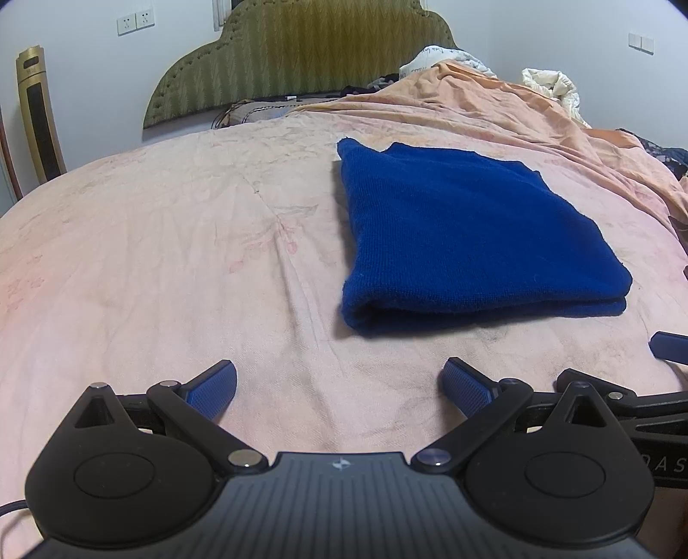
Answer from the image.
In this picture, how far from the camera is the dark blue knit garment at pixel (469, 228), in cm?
around 18.9 cm
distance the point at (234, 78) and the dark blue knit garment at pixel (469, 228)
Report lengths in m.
around 1.444 m
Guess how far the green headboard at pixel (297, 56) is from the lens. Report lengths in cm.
around 123.7 cm
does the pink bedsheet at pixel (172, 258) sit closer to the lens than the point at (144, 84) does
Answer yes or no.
yes
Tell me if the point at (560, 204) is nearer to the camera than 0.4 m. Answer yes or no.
yes
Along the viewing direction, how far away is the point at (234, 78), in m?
around 1.174 m
